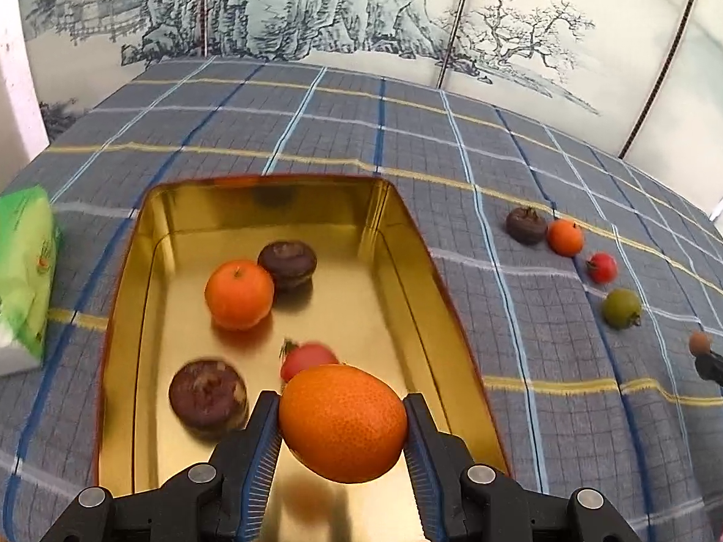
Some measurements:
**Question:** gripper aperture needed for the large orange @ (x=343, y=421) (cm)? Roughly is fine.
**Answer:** 4 cm.

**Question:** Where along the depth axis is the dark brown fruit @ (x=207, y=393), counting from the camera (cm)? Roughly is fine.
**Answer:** 17 cm.

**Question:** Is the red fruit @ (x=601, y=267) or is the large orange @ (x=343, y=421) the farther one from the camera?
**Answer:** The red fruit.

